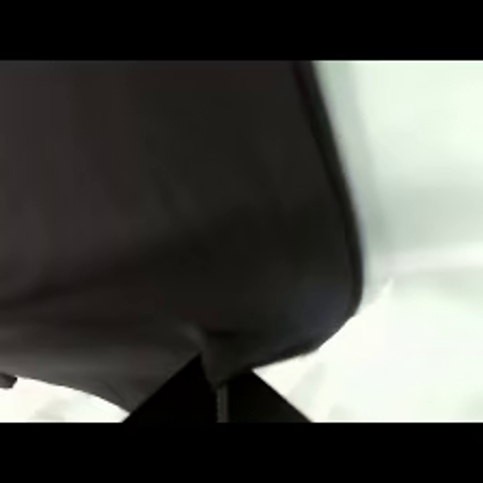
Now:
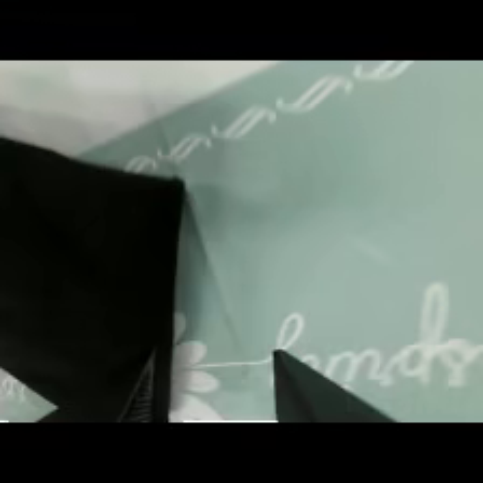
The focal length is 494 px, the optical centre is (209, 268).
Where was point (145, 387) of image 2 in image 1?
on the gripper
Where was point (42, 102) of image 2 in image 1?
out of view
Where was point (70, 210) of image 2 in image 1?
out of view
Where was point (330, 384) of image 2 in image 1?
on the gripper
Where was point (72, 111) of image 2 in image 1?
out of view
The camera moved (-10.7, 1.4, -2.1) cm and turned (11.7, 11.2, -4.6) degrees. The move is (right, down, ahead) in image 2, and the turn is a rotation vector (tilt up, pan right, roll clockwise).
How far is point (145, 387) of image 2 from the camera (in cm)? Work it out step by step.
Same point in image 1: it moves with the camera, so can't triangulate
Depth by eye ~ 17.2 cm
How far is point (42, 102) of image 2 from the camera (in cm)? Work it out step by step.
Same point in image 1: out of view, so can't triangulate
Depth by eye ~ 30.4 cm
